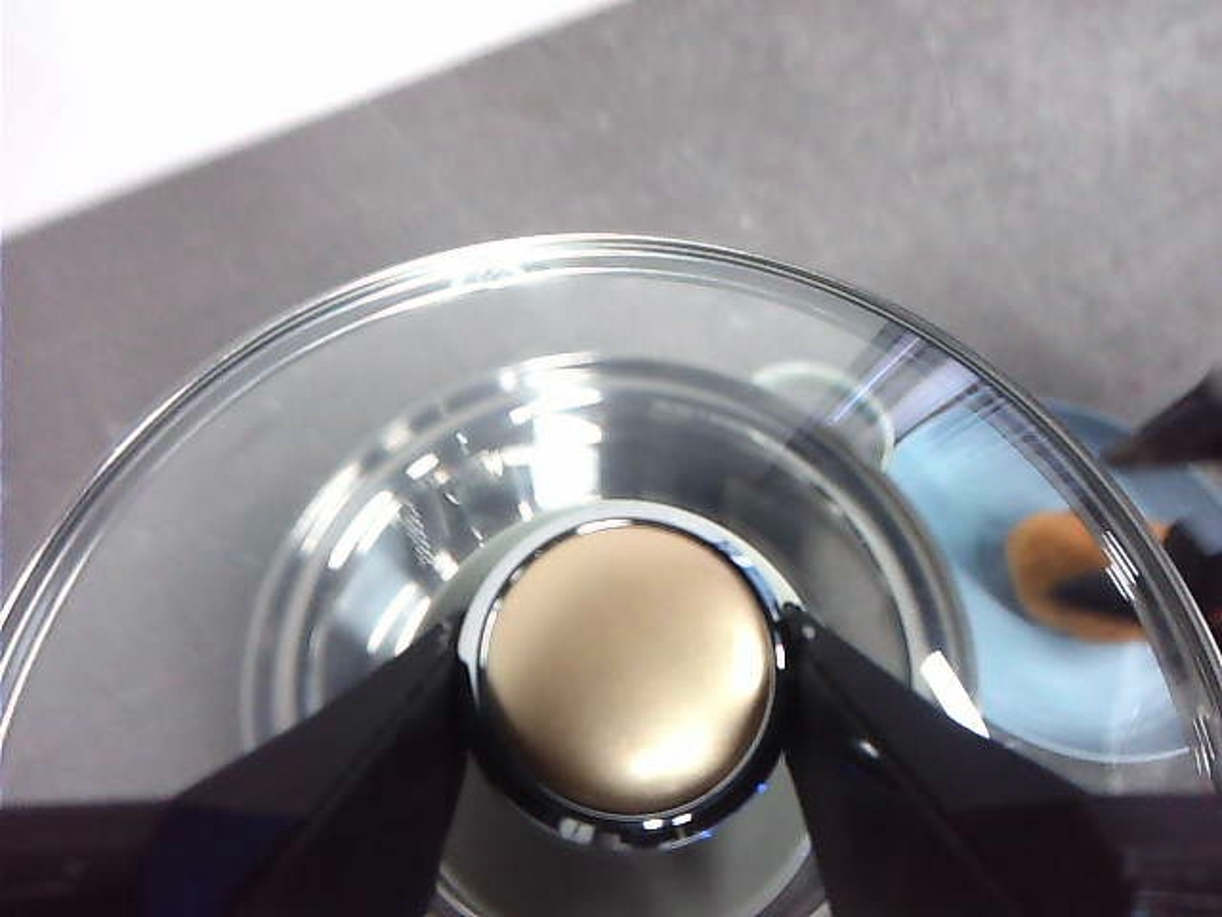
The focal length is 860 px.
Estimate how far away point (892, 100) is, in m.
0.69
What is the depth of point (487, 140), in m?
0.65
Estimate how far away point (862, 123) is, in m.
0.67
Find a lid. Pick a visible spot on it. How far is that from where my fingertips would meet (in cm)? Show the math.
Where the fingertips would meet: at (624, 634), depth ~ 13.3 cm
Lid: at (833, 409), depth ~ 21.5 cm
Forward = object depth - fingertip depth = 21.5 - 13.3 = 8.2 cm
Right of the fingertips ~ 5.2 cm
Down from the fingertips ~ -3.9 cm
Total distance = sqrt(forward**2 + right**2 + down**2) = sqrt(8.2**2 + 5.2**2 + (-3.9)**2) = 10.5 cm
